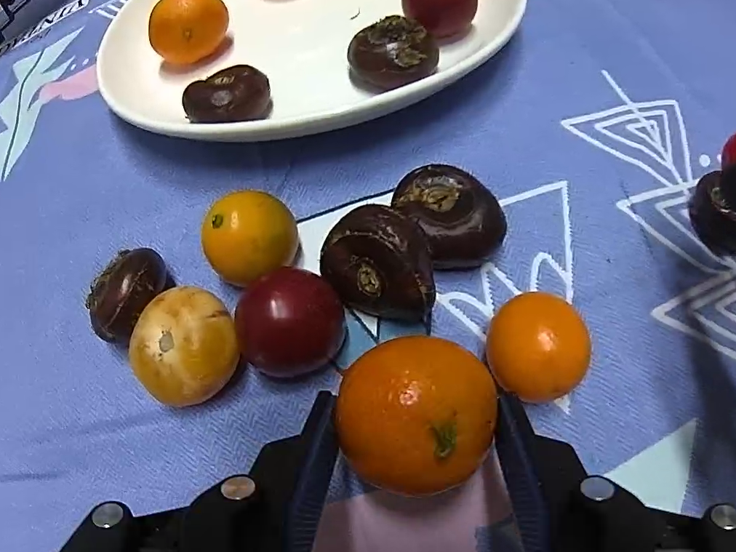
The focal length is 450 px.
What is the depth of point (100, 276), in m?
0.14
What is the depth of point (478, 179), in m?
0.17
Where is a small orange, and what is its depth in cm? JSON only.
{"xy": [539, 347], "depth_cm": 13.5}
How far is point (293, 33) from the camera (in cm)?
22.1
